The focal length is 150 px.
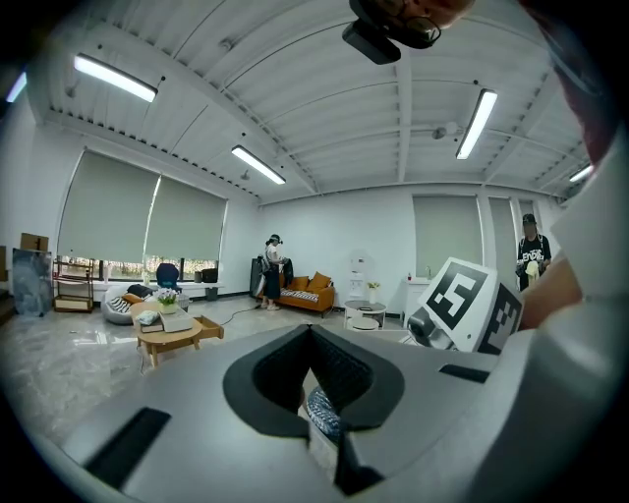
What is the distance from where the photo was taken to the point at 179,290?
1.995 metres

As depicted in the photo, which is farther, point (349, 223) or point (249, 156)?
point (349, 223)

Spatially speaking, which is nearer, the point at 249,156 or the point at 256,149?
the point at 249,156

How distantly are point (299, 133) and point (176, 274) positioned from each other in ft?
10.112

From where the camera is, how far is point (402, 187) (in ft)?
8.661

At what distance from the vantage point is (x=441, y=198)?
7.719ft

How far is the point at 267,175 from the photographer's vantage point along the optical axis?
2.351 m

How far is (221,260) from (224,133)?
2.705m

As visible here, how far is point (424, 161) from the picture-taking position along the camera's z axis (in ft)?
6.573

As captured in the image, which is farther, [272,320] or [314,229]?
[314,229]

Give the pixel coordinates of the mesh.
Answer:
[323, 416]

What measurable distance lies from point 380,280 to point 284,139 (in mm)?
2976

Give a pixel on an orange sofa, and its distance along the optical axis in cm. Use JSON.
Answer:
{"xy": [317, 306], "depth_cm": 256.4}

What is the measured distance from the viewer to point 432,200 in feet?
7.965

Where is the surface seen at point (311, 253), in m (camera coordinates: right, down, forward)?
(-0.021, 0.053, 3.408)

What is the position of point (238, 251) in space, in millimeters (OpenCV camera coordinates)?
(-1936, -18, 3672)

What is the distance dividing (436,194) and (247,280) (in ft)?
16.368

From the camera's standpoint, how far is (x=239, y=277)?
3695 millimetres

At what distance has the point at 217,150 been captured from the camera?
6.685 ft
